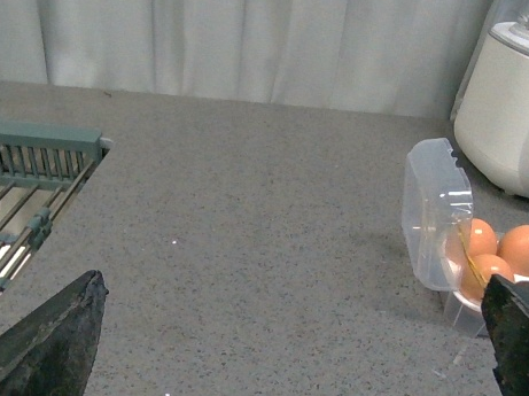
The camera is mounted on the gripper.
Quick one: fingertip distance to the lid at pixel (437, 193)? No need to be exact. Approx. 244 mm.
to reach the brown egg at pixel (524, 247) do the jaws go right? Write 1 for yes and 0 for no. 1
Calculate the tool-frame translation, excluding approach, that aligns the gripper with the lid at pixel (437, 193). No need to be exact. 120 mm to the right, 83 mm down.
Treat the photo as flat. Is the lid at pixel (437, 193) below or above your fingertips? Above.
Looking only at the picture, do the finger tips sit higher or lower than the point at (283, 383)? Higher.
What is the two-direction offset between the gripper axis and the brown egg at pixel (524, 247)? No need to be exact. 223 mm to the right, 156 mm down.
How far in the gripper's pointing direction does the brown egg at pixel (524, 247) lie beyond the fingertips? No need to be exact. Approx. 232 mm.
